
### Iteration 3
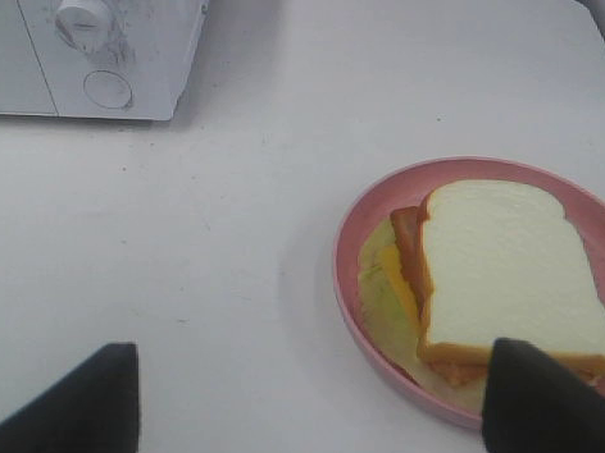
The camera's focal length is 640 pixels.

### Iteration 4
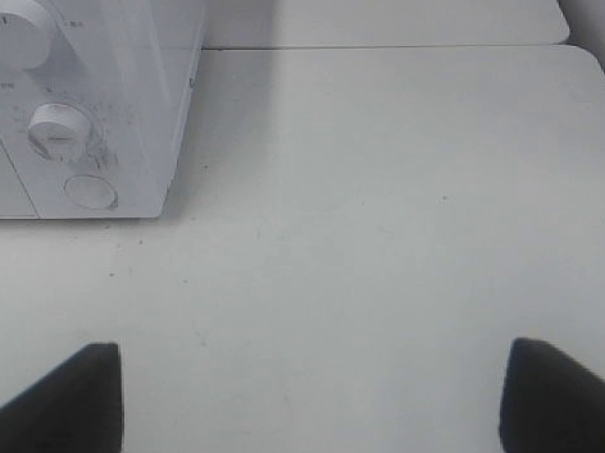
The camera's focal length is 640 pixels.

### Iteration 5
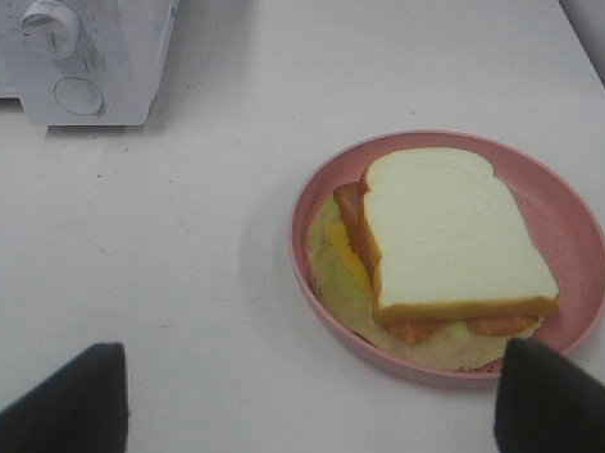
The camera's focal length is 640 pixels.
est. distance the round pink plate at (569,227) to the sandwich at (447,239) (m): 0.11
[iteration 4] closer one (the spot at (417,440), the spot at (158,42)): spot at (417,440)
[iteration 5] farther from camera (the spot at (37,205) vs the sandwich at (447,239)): spot at (37,205)
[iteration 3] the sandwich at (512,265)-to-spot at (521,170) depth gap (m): 0.08
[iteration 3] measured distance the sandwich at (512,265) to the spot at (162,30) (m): 0.30
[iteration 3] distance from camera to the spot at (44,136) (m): 0.53
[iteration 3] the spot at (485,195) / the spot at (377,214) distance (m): 0.08
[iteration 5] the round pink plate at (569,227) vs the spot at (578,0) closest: round pink plate at (569,227)
